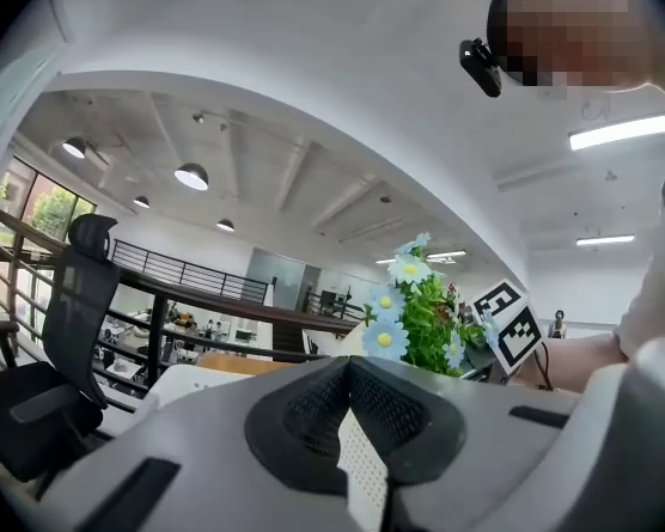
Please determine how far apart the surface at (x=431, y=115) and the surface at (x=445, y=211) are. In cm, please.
116.9

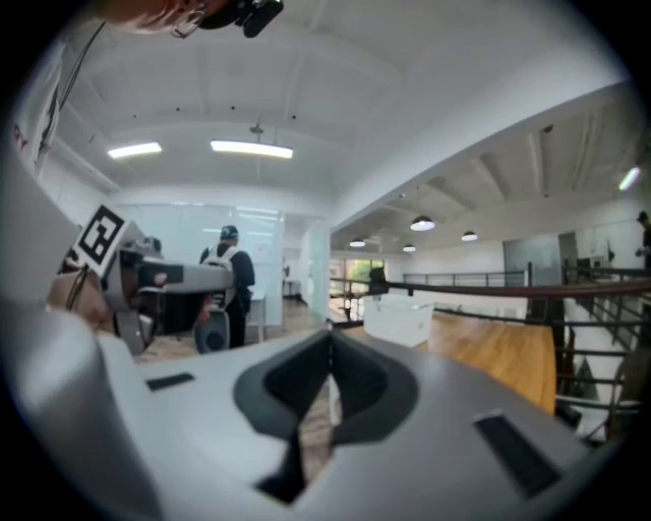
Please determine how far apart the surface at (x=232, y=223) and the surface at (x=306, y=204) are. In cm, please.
167.4

